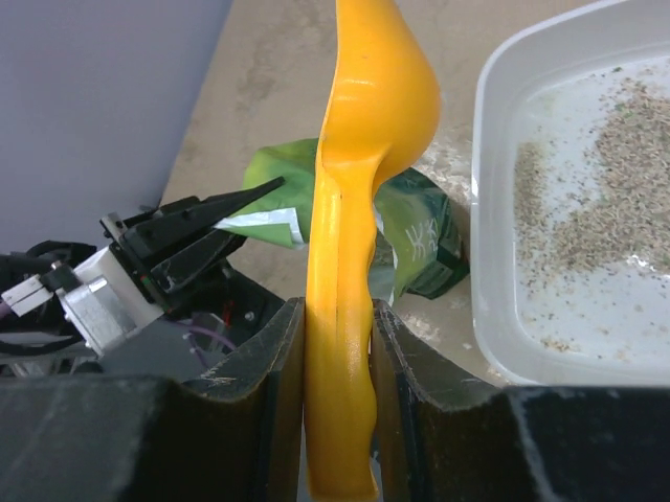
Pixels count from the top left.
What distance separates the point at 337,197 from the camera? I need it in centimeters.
14.2 centimeters.
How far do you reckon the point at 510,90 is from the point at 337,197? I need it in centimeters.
40.0 centimeters.
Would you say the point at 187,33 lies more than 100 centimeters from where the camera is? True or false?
False.
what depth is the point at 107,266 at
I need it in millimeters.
257 millimeters.
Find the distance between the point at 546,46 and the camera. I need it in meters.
0.418 meters.
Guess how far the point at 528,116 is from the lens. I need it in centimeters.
47.1 centimeters.
